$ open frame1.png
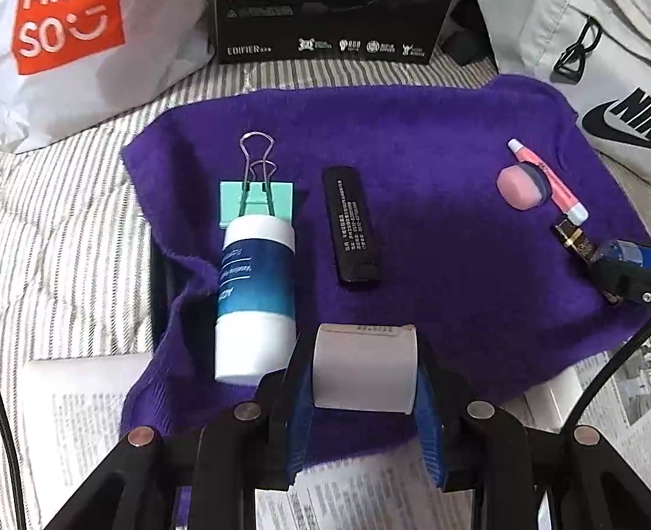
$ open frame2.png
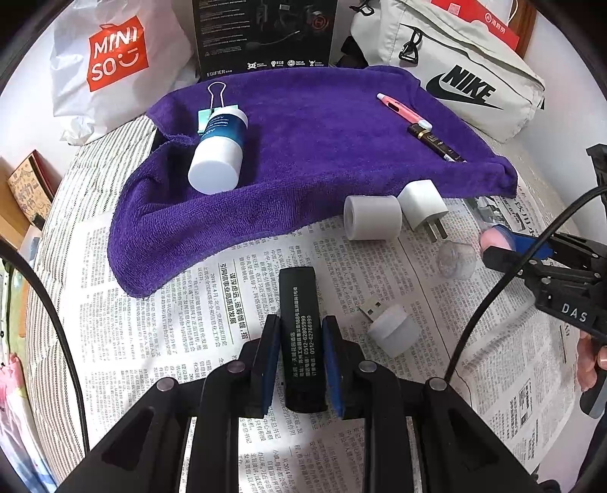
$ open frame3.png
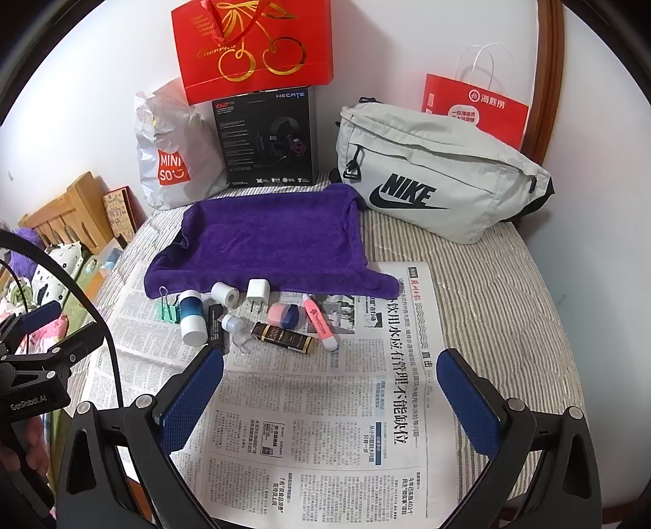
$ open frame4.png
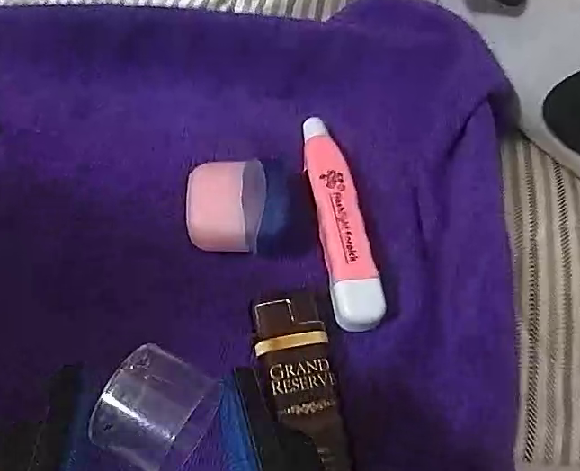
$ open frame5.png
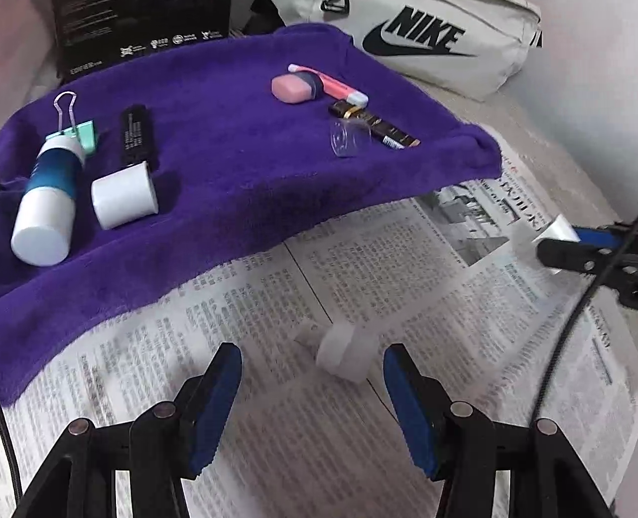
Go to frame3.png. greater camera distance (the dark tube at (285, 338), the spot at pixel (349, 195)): the spot at pixel (349, 195)
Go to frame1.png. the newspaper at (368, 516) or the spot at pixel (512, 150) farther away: the spot at pixel (512, 150)
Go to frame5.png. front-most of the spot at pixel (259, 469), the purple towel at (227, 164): the spot at pixel (259, 469)
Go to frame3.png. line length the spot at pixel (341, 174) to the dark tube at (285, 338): 34 centimeters
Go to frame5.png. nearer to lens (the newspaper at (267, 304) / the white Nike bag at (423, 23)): the newspaper
